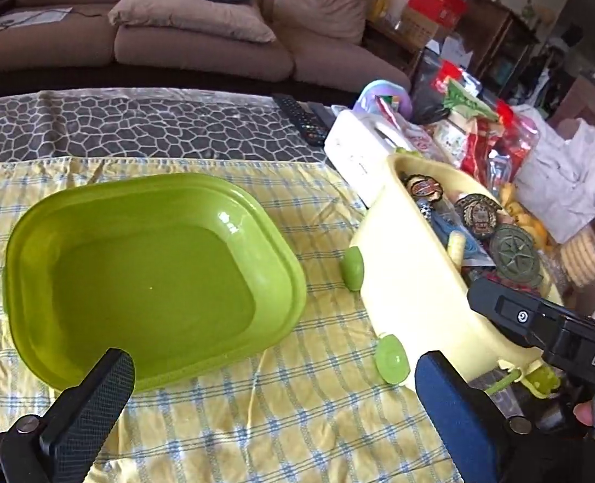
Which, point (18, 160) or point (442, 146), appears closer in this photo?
point (18, 160)

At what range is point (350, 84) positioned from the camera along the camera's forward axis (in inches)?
50.47

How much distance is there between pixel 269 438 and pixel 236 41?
1.098 meters

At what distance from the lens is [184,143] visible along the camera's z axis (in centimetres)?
49.3

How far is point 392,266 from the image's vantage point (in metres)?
0.325

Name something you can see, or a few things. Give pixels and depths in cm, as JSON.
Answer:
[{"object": "glossy green rounded-rectangular tray", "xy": [151, 274], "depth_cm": 32.2}]

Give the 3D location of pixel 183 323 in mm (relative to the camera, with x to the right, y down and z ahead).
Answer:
(-107, 77, 301)

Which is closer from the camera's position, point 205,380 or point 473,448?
point 473,448

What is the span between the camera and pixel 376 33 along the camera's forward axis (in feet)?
5.074

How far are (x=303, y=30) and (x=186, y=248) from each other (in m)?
1.463

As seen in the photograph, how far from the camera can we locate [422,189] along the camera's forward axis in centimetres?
35.4

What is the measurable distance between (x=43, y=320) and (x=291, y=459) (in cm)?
25.1

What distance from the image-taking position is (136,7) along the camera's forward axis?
0.766 m

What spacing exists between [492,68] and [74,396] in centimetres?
295.0

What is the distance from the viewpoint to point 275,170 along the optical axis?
1.704 ft

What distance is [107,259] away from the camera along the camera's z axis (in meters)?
0.311

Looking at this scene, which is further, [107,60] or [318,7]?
[318,7]

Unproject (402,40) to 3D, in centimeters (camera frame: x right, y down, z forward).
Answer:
(55.4, -103.0, 145.6)
